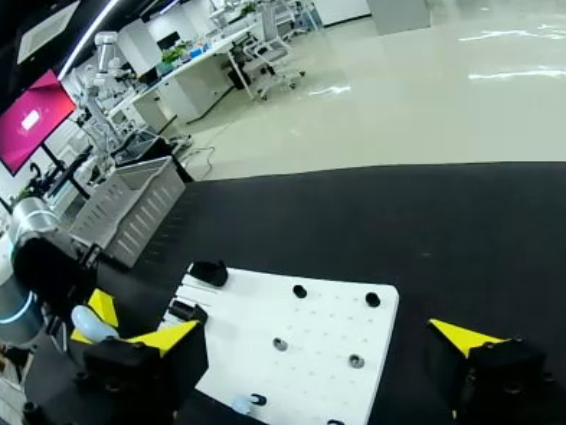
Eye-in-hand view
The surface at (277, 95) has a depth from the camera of 311.5 centimeters.
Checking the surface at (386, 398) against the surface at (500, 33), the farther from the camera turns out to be the surface at (500, 33).
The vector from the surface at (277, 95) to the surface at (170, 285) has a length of 300.4 centimeters.
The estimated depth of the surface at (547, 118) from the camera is 121.7 centimeters.
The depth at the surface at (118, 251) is 51.2 centimeters.
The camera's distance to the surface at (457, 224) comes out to 28.3 centimeters.
